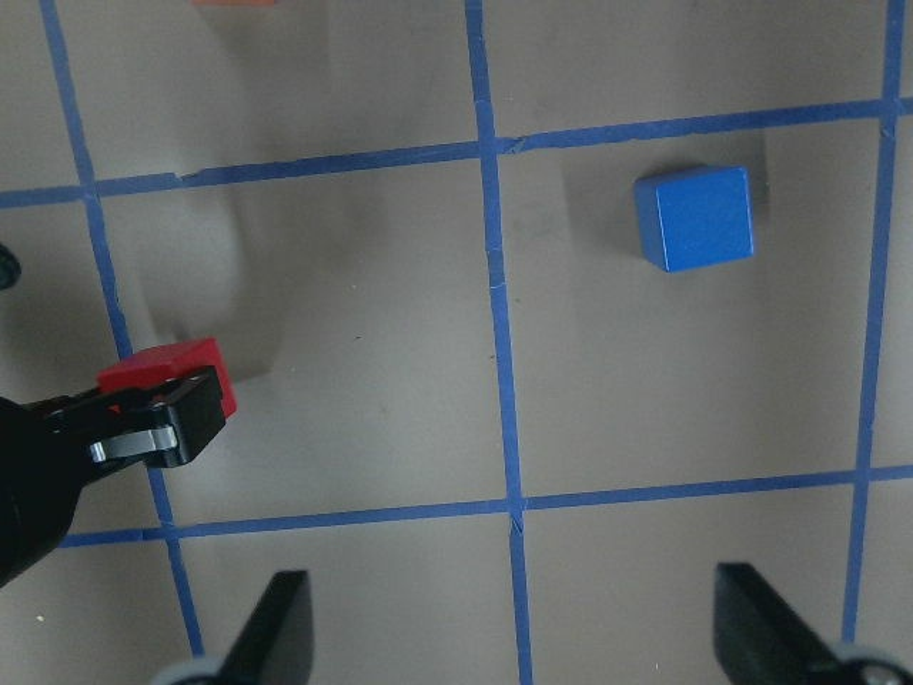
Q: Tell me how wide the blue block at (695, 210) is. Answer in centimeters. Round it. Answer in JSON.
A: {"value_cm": 6}
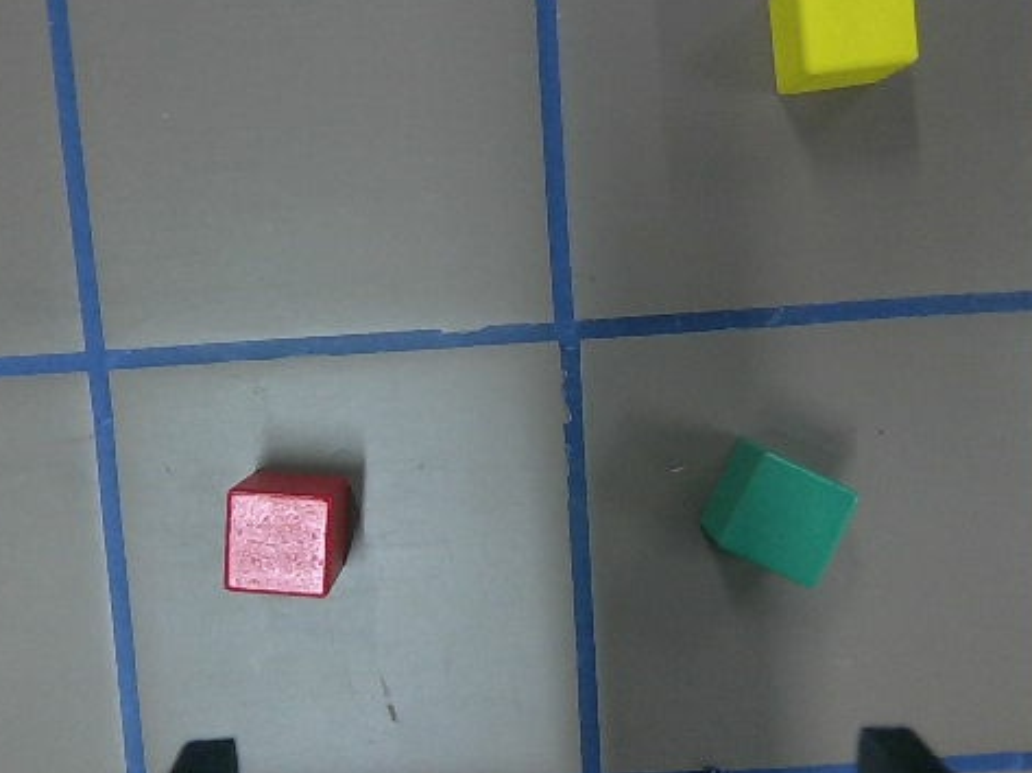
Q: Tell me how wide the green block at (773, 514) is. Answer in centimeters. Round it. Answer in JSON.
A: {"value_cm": 6}
